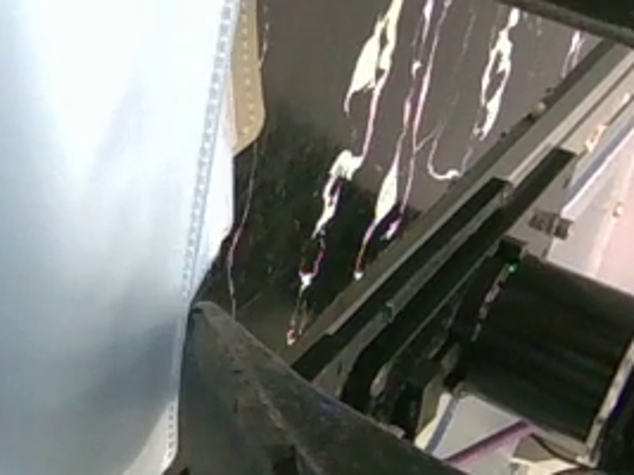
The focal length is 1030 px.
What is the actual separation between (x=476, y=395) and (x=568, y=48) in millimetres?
144

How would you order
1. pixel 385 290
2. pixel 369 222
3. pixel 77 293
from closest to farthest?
pixel 77 293 → pixel 369 222 → pixel 385 290

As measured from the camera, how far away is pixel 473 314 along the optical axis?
424 mm

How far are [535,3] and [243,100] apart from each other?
0.068 meters

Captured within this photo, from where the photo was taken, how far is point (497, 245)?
1.437ft

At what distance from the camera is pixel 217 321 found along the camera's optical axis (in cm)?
13.1

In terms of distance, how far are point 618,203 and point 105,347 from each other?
0.619 m

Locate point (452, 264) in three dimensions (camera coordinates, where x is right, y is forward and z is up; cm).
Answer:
(4.6, 39.9, -1.0)

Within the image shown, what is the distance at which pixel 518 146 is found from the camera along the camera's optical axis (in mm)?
434

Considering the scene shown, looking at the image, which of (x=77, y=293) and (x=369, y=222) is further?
(x=369, y=222)

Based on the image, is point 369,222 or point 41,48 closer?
point 41,48

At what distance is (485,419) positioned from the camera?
47.1 cm

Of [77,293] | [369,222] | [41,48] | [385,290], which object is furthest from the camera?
[385,290]

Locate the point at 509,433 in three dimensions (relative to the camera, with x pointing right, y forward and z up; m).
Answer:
(0.077, 0.466, -0.082)

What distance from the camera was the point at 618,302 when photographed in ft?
1.405

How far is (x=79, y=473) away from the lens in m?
0.139

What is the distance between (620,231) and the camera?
28.89 inches

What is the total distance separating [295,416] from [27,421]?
1.71 inches

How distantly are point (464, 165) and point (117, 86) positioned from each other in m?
0.283

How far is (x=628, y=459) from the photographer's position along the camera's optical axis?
0.398 m

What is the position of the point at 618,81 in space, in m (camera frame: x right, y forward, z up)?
(0.146, 0.565, 0.079)
